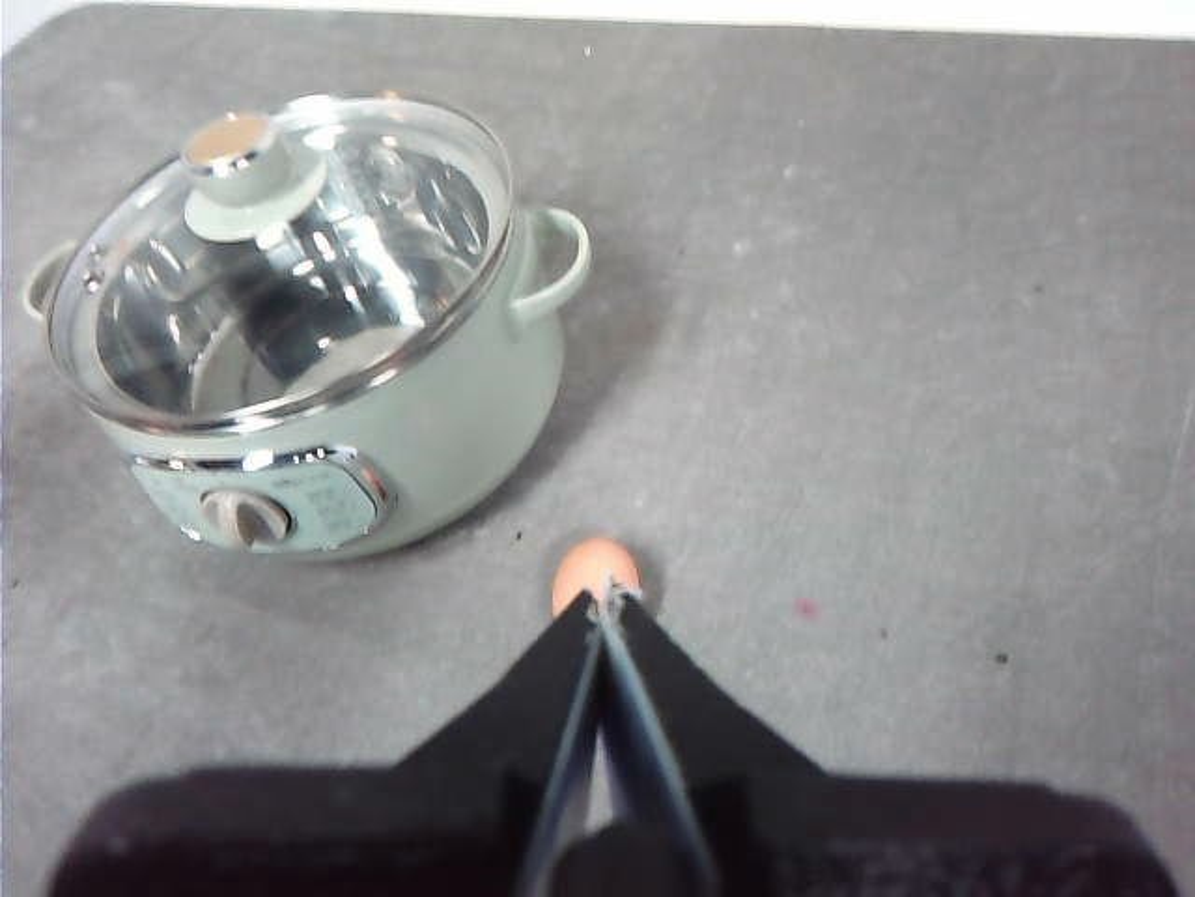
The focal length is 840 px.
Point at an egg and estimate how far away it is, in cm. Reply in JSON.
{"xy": [594, 561], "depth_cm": 40.7}
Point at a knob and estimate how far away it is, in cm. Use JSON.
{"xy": [247, 518], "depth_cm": 38.9}
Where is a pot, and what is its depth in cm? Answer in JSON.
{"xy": [305, 327], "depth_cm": 52.6}
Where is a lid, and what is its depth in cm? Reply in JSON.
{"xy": [318, 238], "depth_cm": 49.6}
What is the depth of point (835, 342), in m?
0.511
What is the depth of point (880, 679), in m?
0.393
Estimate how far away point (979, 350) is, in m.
0.492
